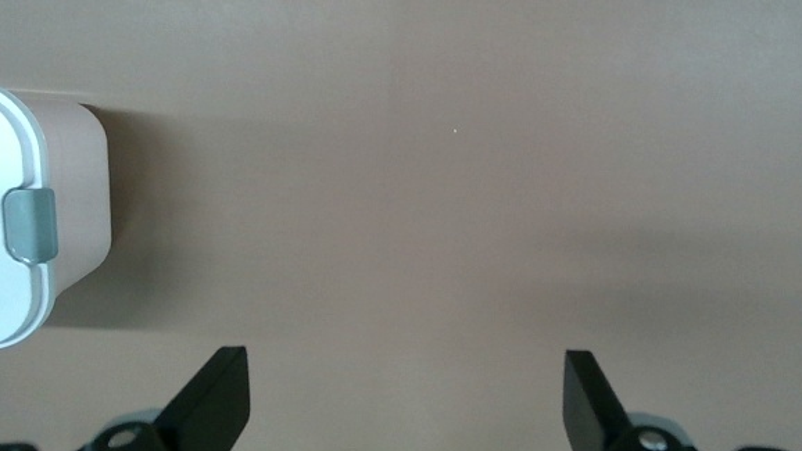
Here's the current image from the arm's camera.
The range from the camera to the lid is 44.7 cm.
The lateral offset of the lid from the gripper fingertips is 33.8 cm left.
